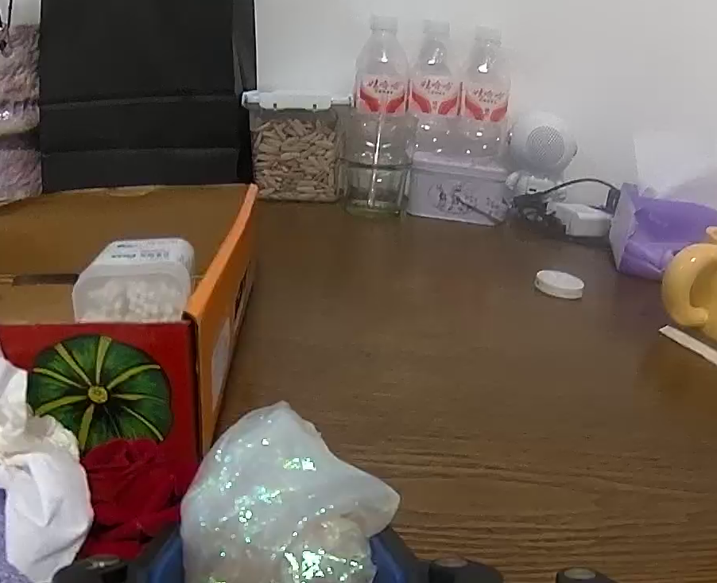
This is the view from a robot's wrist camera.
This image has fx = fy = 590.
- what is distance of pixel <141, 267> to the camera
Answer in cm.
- roughly 31.8 cm
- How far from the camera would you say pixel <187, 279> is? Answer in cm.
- roughly 31.8 cm
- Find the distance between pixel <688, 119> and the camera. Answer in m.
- roughly 0.710 m
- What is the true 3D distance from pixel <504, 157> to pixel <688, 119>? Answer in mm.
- roughly 296 mm
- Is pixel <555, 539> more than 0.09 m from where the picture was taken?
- yes
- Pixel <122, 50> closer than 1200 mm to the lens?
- yes
